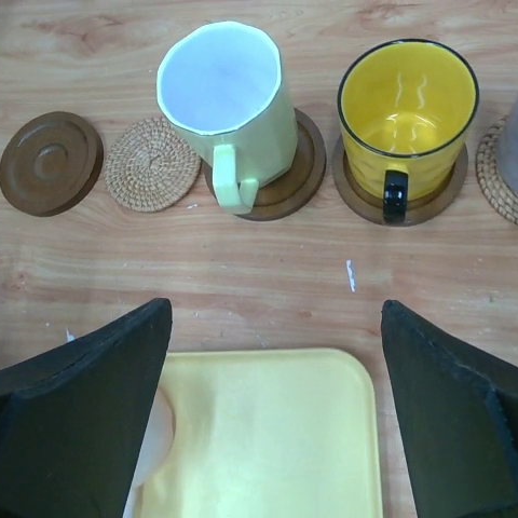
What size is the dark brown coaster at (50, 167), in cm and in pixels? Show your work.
True size ≈ 10.9 cm
Edges: (11, 204), (89, 125)
Size in the image = √((89 − 11)² + (204 − 125)²) = 111 px
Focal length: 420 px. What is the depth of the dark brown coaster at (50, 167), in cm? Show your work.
Depth = focal length × true size ÷ size in the image = 420 × 10.9 ÷ 111 = 41.2 cm
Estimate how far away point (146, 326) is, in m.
0.125
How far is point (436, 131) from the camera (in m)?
0.333
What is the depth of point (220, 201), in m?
0.267
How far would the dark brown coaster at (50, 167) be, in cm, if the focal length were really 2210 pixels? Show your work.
Depth = focal length × true size ÷ size in the image = 2210 × 10.9 ÷ 111 = 217.0 cm
